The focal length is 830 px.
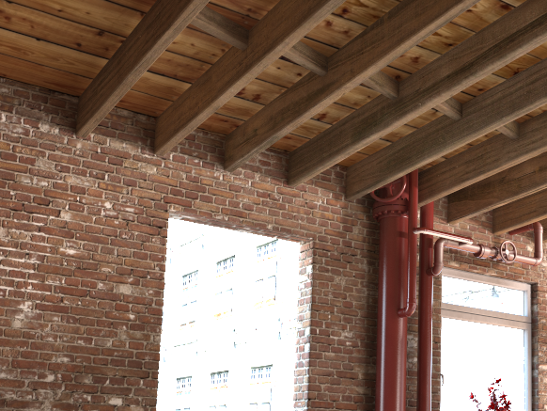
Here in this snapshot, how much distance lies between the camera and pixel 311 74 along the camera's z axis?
572cm

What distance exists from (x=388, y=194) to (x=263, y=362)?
22.5 meters

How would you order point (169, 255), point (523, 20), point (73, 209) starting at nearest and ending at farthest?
point (523, 20), point (73, 209), point (169, 255)

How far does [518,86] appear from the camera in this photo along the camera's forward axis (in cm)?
564

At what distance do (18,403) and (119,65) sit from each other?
89.8 inches

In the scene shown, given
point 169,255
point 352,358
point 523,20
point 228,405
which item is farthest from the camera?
point 169,255

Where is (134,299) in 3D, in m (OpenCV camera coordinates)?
(-1.00, 0.68, 6.06)

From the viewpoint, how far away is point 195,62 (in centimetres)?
569

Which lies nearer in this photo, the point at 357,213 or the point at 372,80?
the point at 372,80

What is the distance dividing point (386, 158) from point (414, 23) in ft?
7.00

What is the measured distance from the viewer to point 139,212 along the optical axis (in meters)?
6.25

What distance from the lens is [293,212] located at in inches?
273

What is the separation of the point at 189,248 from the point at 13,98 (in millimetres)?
30576

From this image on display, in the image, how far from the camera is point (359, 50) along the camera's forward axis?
5.25 meters

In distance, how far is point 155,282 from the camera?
6.18 m

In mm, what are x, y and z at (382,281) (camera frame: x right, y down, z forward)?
(921, 642, 6988)

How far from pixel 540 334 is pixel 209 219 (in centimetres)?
371

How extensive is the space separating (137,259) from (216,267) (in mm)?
27602

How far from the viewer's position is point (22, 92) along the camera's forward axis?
6027mm

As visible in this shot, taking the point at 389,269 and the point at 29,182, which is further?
the point at 389,269

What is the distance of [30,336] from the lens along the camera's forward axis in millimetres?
5629

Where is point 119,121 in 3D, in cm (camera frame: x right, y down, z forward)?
(-113, -60, 635)

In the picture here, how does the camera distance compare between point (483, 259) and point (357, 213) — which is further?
point (483, 259)
